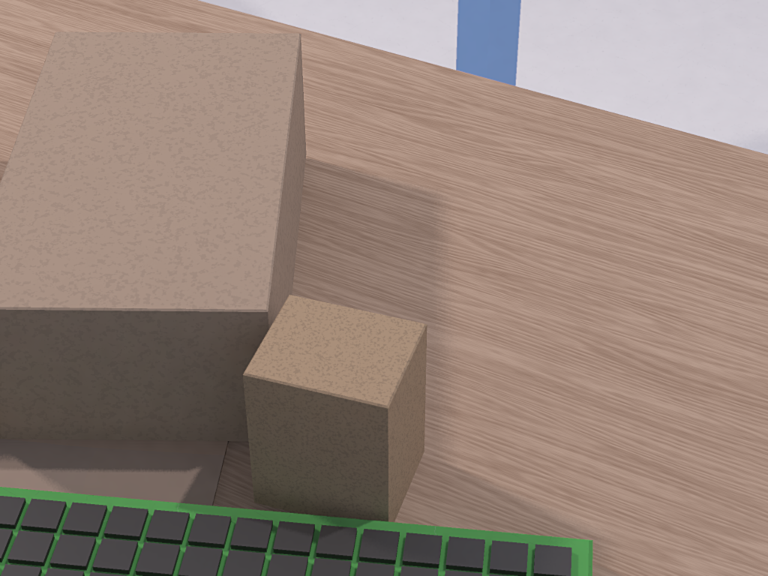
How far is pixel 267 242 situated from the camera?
2.306ft

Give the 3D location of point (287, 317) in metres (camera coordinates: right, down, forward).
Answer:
(-0.043, 0.013, 0.667)

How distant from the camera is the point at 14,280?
0.682 meters

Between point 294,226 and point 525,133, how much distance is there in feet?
0.616

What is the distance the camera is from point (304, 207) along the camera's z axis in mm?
869

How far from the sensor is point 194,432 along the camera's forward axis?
71.7 centimetres

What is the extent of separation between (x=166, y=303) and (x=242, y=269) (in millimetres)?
40

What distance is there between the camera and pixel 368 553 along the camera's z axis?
0.646 metres

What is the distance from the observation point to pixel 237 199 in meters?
0.729

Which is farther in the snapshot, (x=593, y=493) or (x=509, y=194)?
(x=509, y=194)

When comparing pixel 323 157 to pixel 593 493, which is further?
pixel 323 157

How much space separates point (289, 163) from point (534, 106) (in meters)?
0.229

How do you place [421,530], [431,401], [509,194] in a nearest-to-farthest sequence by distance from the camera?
[421,530], [431,401], [509,194]

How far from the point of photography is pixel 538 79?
251.1 centimetres

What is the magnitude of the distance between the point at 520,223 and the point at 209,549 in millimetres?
300

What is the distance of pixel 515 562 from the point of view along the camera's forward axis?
2.106 feet

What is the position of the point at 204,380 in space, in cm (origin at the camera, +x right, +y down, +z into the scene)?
(-8.4, 4.3, 69.4)

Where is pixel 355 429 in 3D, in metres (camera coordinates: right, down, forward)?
(-0.012, 0.061, 0.638)

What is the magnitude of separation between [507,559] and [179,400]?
0.174 m

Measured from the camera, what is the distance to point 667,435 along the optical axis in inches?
28.60

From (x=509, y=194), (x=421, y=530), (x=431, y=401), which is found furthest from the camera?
(x=509, y=194)

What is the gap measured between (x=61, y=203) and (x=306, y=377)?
0.569 feet

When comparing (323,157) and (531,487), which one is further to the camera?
(323,157)
